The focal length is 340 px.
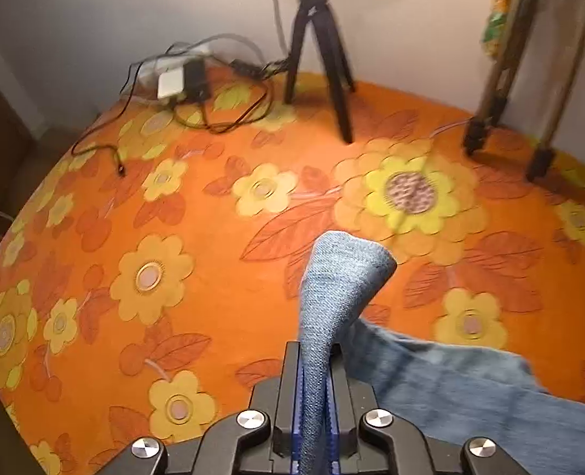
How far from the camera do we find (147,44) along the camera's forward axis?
542 mm

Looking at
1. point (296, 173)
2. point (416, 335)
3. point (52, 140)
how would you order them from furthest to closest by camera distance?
point (52, 140)
point (296, 173)
point (416, 335)

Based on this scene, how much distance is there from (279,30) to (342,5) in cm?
10.3

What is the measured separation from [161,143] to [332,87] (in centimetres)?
26.4

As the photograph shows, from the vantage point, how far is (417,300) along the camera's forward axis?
0.915 feet

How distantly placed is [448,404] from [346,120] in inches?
12.67

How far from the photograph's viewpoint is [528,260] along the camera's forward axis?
279 millimetres

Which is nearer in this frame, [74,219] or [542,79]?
[542,79]

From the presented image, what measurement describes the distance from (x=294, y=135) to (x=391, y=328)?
268 mm

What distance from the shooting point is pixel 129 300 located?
0.325m

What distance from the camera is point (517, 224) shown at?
11.95 inches

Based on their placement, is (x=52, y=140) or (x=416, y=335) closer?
(x=416, y=335)

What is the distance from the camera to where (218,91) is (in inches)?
20.12

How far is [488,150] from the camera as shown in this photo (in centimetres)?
36.5

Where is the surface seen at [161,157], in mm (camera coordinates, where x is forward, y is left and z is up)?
(443, 187, 117)

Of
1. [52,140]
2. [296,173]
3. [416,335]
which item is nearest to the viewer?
[416,335]

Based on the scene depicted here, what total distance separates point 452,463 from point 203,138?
1.526ft

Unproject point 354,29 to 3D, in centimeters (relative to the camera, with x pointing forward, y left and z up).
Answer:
(39.9, -8.2, 29.5)

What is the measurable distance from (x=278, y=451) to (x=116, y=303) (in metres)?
0.322

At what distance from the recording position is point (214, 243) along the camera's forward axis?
0.346 m

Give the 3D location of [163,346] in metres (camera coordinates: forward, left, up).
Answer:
(0.291, 0.125, -0.102)

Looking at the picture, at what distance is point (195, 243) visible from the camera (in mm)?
350

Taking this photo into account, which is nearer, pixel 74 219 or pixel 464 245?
pixel 464 245
